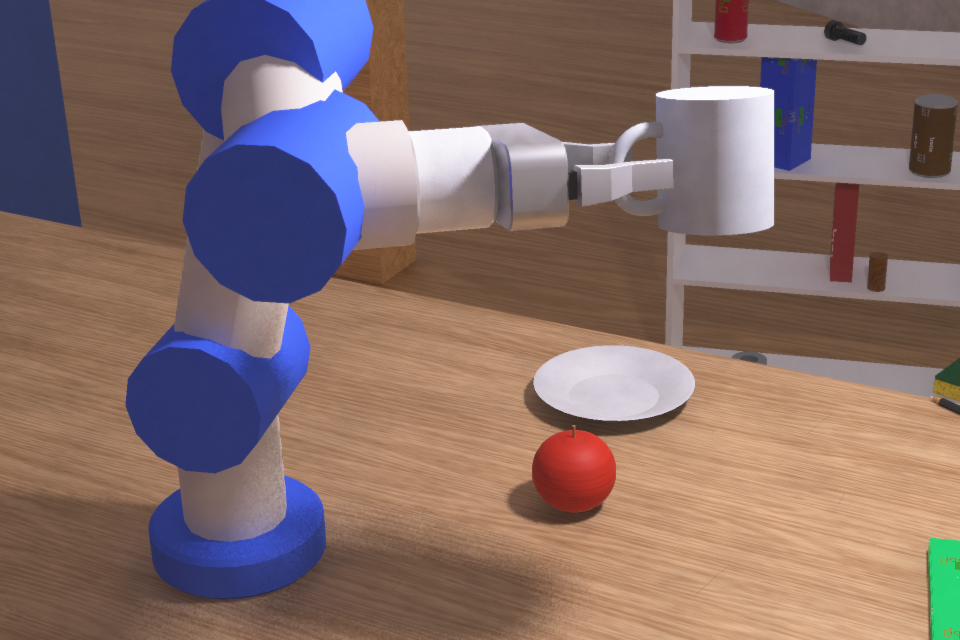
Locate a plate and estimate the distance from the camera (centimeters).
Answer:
[614, 383], 148.5 centimeters

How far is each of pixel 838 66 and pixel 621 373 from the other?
10.753 ft

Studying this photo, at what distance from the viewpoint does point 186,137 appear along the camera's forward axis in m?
4.178

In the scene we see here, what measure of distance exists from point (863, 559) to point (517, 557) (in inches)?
10.27

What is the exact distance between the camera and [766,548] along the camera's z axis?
49.02 inches

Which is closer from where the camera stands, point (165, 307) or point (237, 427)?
point (237, 427)

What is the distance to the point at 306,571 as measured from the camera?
122.5cm

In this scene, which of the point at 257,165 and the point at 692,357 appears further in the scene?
the point at 692,357

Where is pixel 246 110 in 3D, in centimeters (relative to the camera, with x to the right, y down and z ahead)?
(-14.3, -12.8, 99.9)

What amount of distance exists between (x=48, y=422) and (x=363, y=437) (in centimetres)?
28.8

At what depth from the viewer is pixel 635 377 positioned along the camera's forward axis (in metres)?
1.495

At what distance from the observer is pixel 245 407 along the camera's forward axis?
1.135 metres

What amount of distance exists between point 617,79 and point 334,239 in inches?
143.74

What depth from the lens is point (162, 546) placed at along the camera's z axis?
1211 mm

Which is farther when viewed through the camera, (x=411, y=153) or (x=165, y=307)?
(x=165, y=307)

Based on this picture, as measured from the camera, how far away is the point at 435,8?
525.5 cm

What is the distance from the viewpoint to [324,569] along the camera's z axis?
48.69 inches

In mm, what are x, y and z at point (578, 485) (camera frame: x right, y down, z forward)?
(76, 128, 1264)
